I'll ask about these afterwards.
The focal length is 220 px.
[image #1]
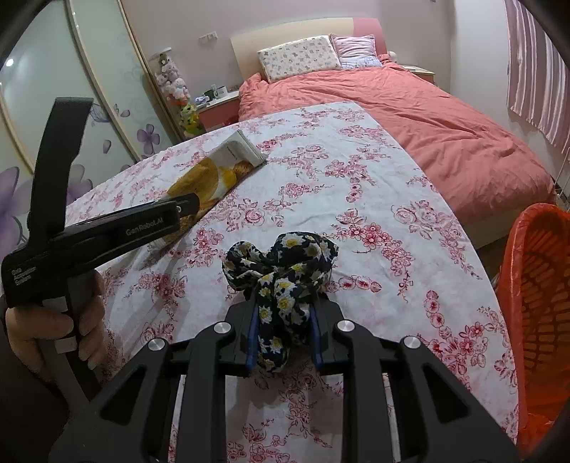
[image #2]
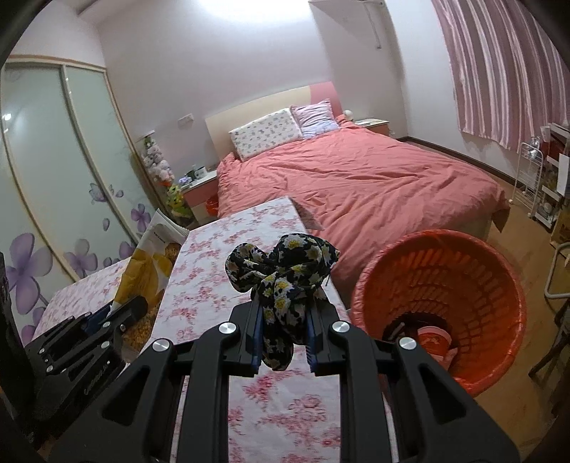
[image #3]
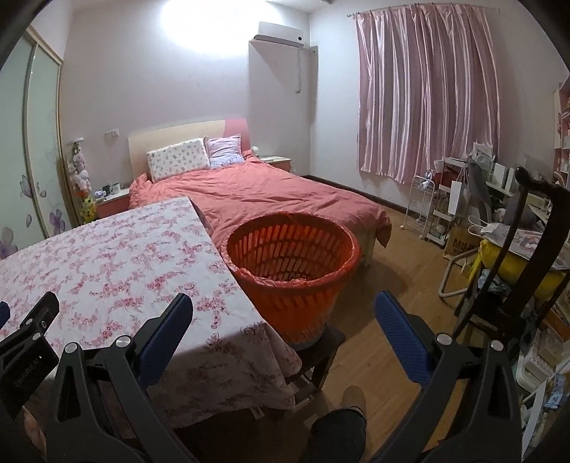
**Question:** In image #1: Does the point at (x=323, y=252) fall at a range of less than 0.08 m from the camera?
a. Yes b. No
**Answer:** b

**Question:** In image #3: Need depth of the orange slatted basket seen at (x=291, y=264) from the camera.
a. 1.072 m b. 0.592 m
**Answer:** b

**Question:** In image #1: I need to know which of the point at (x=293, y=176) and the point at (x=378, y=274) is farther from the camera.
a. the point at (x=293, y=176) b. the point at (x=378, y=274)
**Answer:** a

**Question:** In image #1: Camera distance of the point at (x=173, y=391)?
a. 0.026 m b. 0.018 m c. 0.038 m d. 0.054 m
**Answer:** d

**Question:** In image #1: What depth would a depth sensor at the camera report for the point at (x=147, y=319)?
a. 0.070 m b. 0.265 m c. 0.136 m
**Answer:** c

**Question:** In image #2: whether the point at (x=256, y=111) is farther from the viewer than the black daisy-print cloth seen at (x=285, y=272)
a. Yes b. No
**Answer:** a

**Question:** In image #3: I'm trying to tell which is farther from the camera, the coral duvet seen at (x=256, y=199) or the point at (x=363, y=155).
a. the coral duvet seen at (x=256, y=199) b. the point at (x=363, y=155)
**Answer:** b

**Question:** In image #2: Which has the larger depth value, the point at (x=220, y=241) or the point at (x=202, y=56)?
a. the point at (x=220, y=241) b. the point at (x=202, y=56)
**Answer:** b

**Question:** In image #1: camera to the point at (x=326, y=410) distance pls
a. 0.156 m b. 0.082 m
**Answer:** b

